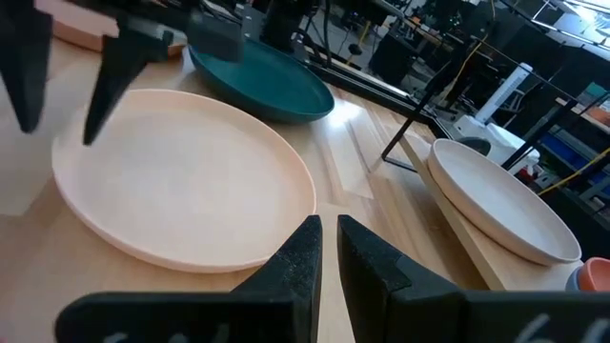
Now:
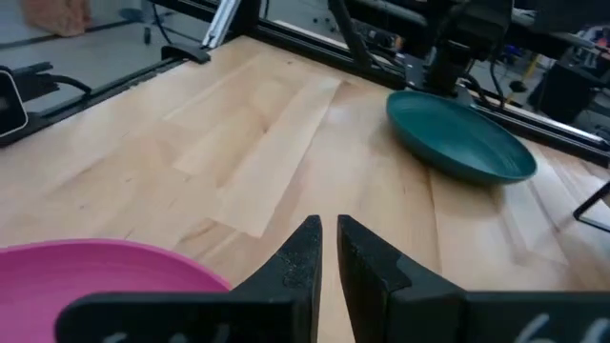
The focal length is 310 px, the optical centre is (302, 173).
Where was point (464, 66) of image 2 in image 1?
[297, 21]
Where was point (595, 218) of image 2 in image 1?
[396, 158]
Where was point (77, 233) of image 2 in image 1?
out of view
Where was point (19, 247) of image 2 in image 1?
out of view
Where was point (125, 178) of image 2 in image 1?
out of view
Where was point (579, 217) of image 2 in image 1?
[385, 158]
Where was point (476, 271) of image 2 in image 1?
[295, 216]
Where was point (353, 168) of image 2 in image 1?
[170, 124]
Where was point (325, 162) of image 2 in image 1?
[134, 119]
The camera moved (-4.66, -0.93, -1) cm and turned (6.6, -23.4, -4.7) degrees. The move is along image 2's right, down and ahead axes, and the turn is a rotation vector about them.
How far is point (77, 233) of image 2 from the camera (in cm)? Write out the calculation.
Same point in image 1: out of view, so can't triangulate
Depth by eye ≈ 18.3 cm
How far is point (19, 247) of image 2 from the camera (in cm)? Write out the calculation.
Same point in image 1: out of view, so can't triangulate
Depth by eye ≈ 14.2 cm
